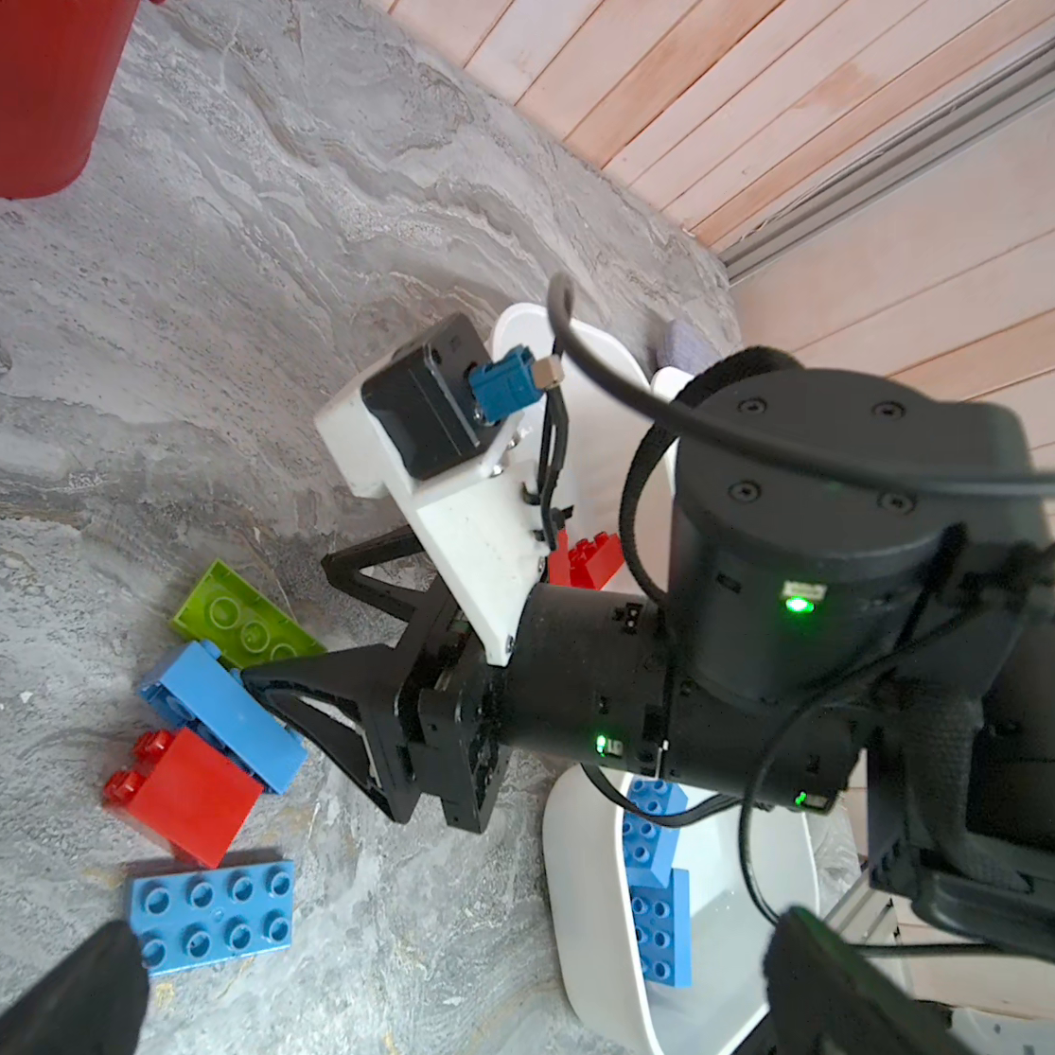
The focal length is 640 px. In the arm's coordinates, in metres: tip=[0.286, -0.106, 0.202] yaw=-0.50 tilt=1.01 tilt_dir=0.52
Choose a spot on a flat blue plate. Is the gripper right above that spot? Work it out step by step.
Flat blue plate: at (214, 915)
Spot straight below the gripper: (108, 882)
Error right in the picture ≈ 0.038 m
Error up in the picture ≈ -0.013 m
Picture right, in the arm's axes = (cos(yaw), sin(yaw)) = (cos(-0.50), sin(-0.50)) = (0.878, -0.479)
Picture up, in the arm's axes = (-sin(yaw), cos(yaw)) = (0.479, 0.878)
Move = error right · picture right + error up · picture up = 0.038 · (0.878, -0.479) + (-0.013) · (0.479, 0.878) = (0.027, -0.030) m
Target = tip + move = (0.286, -0.106) + (0.027, -0.030) = (0.313, -0.136) m
Distance to move = √(0.027² + (-0.030)²) = 0.040 m
Lined up (within 0.02 m)? 0.040 ≥ 0.02, so no
